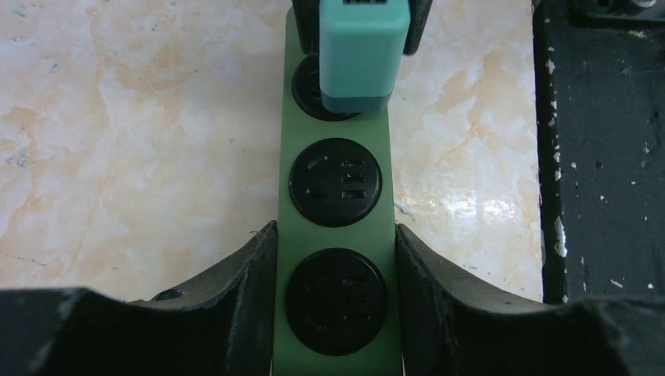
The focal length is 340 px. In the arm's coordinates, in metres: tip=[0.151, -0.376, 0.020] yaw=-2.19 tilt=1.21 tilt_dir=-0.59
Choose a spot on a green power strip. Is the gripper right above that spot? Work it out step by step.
Green power strip: pixel (365, 236)
Going straight down, the gripper lands at: (338, 231)
Error right in the image ~ 0.013 m
Error up in the image ~ -0.006 m
Image right, in the arm's axes = (cos(yaw), sin(yaw)) = (cos(-2.19), sin(-2.19)) = (-0.580, -0.814)
Image up, in the arm's axes = (-sin(yaw), cos(yaw)) = (0.814, -0.580)
Move = error right * image right + error up * image up = 0.013 * (-0.580, -0.814) + (-0.006) * (0.814, -0.580) = (-0.012, -0.007) m
New position = tip + move = (0.151, -0.376) + (-0.012, -0.007) = (0.139, -0.383) m
Distance to move = sqrt((-0.012)**2 + (-0.007)**2) = 0.014 m
Lined up (within 0.02 m)? 0.014 < 0.02, so yes
